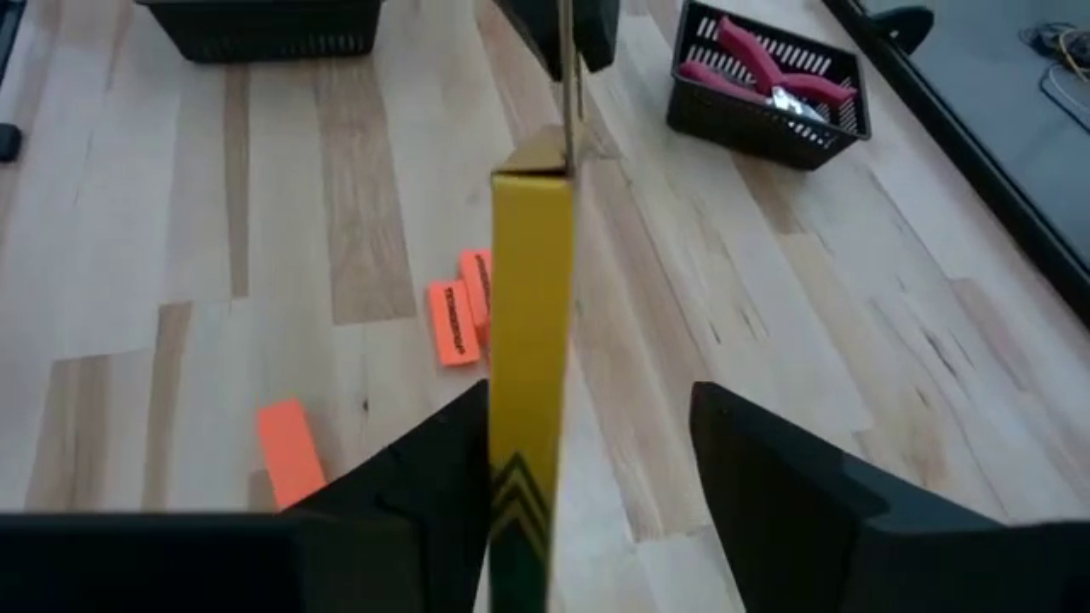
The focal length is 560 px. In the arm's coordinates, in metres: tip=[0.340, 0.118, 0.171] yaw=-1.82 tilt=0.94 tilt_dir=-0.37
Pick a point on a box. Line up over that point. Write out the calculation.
Box: at (532, 341)
Going straight down, the gripper lands at: (504, 558)
Gap right in the image ≈ -0.020 m, ignoring height (the point only appears right of the landing spot because of the viewpoint)
Gap up in the image ≈ -0.011 m, ignoring height (the point only appears above the landing spot because of the viewpoint)
Image right, in the arm's axes = (cos(yaw), sin(yaw)) = (cos(-1.82), sin(-1.82)) = (-0.247, -0.969)
Image up, in the arm's axes = (-sin(yaw), cos(yaw)) = (0.969, -0.247)
Move = gap right · image right + gap up · image up = -0.020 · (-0.247, -0.969) + (-0.011) · (0.969, -0.247) = (-0.006, 0.022) m
Goal = tip + move = (0.340, 0.118) + (-0.006, 0.022) = (0.334, 0.140) m
Distance to move = √((-0.006)² + 0.022²) = 0.023 m
Lined up to begin with (within 0.02 m)? 0.023 ≥ 0.02, so no
